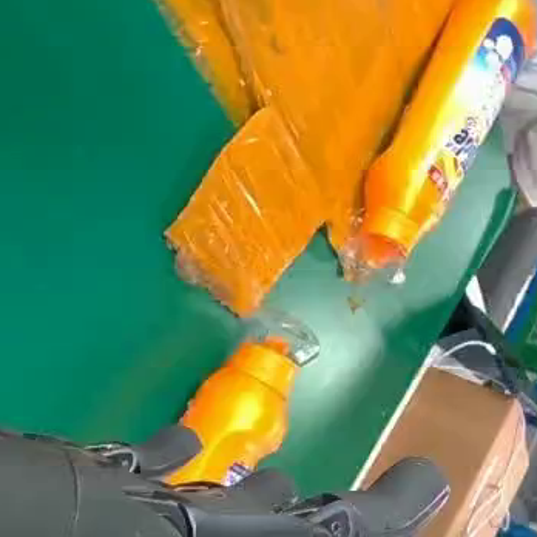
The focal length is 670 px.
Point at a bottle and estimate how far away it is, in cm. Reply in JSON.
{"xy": [439, 118], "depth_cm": 56.1}
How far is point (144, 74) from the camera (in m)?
0.395
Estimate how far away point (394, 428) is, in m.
0.828
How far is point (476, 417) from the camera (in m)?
0.800
